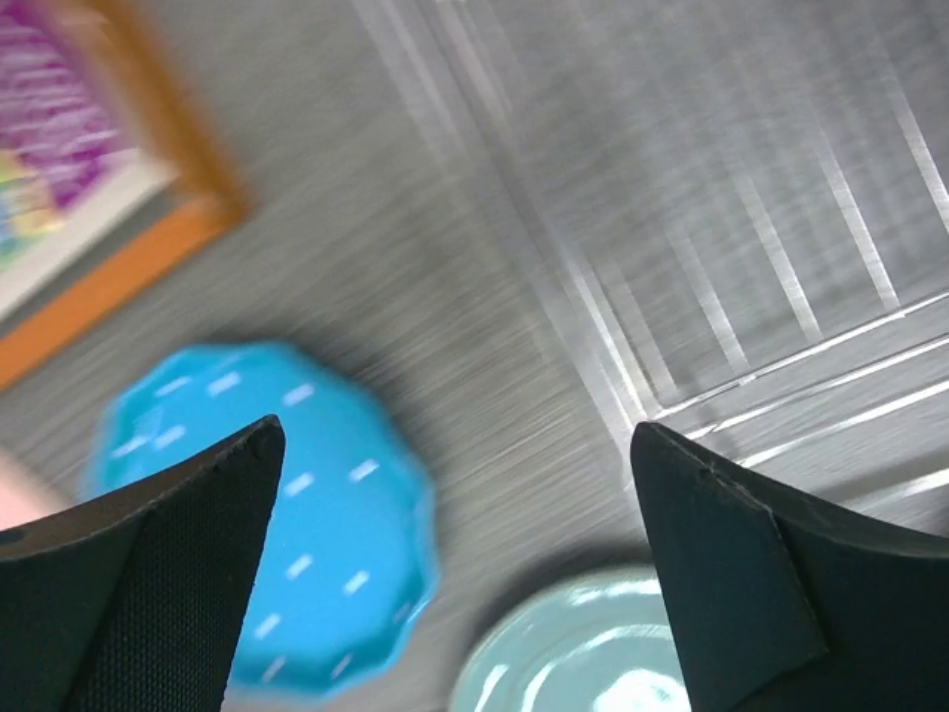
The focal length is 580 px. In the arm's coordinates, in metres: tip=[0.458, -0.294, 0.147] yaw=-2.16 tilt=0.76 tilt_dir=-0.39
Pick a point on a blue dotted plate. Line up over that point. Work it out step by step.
Blue dotted plate: at (347, 577)
Where the gripper would land: (516, 360)
Error right in the image ≈ -0.089 m
Error up in the image ≈ -0.119 m
Image right, in the arm's axes = (cos(yaw), sin(yaw)) = (cos(-2.16), sin(-2.16)) = (-0.556, -0.831)
Image up, in the arm's axes = (-sin(yaw), cos(yaw)) = (0.831, -0.556)
Move = error right × image right + error up × image up = -0.089 × (-0.556, -0.831) + (-0.119) × (0.831, -0.556) = (-0.049, 0.140) m
Target = tip + move = (0.458, -0.294) + (-0.049, 0.140) = (0.409, -0.154) m
Length of the move = √((-0.049)² + 0.140²) = 0.148 m
Lined up before moving (within 0.02 m)? 0.148 ≥ 0.02, so no
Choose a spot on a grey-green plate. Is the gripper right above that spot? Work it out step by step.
Grey-green plate: at (587, 645)
Where the gripper would land: (516, 360)
Error right in the image ≈ 0.038 m
Error up in the image ≈ -0.148 m
Image right, in the arm's axes = (cos(yaw), sin(yaw)) = (cos(-2.16), sin(-2.16)) = (-0.556, -0.831)
Image up, in the arm's axes = (-sin(yaw), cos(yaw)) = (0.831, -0.556)
Move = error right × image right + error up × image up = 0.038 × (-0.556, -0.831) + (-0.148) × (0.831, -0.556) = (-0.144, 0.051) m
Target = tip + move = (0.458, -0.294) + (-0.144, 0.051) = (0.314, -0.243) m
Length of the move = √((-0.144)² + 0.051²) = 0.153 m
Lined up (within 0.02 m)? 0.153 ≥ 0.02, so no
